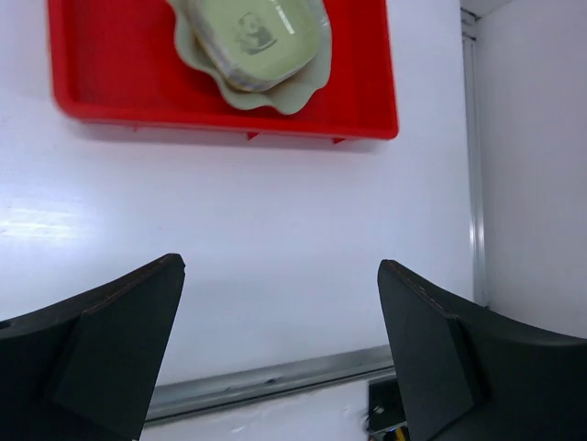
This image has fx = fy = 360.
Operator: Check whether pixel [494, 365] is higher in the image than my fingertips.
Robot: no
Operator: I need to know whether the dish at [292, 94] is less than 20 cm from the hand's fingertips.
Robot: no
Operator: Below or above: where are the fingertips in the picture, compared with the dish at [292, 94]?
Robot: below
